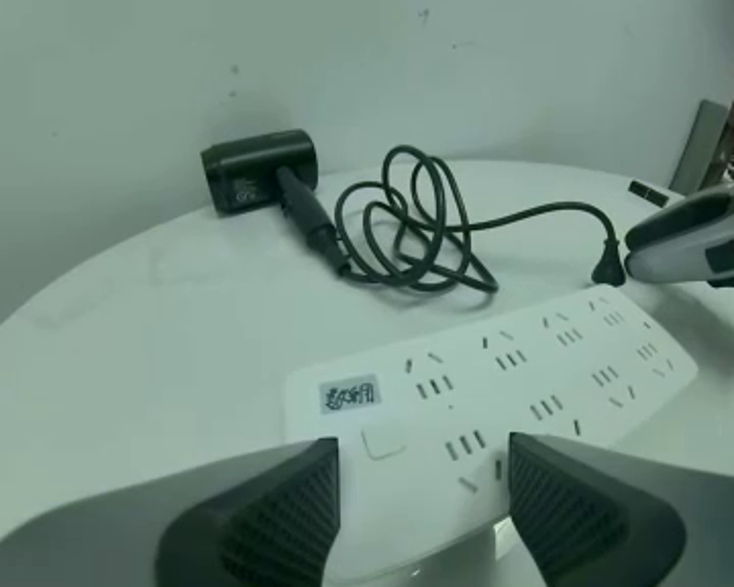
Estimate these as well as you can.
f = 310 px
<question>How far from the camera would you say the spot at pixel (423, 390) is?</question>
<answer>Approximately 0.114m</answer>
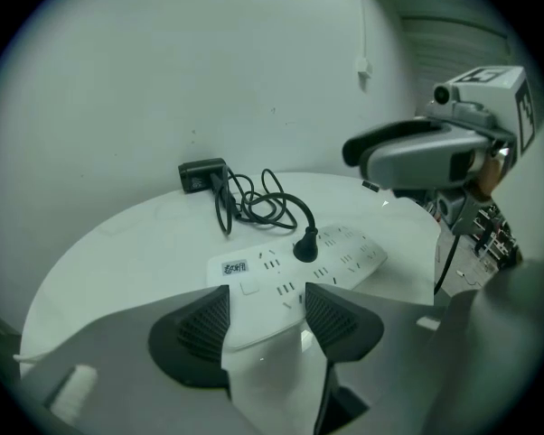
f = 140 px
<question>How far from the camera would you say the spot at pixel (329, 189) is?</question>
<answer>Approximately 0.419m</answer>
